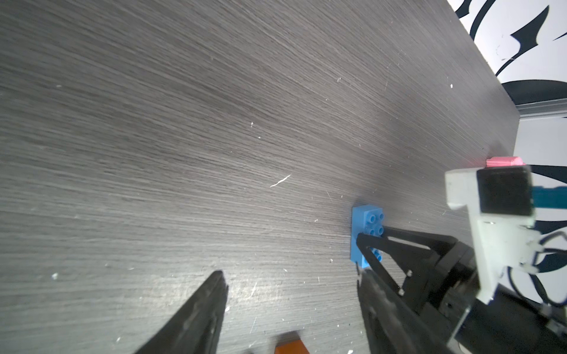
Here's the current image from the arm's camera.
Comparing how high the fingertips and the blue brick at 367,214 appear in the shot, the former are lower.
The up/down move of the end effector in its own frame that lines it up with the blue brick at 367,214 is 56 millimeters down.
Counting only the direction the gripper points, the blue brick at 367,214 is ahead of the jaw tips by 118 millimeters.
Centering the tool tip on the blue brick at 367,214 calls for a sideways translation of 89 millimeters to the right.
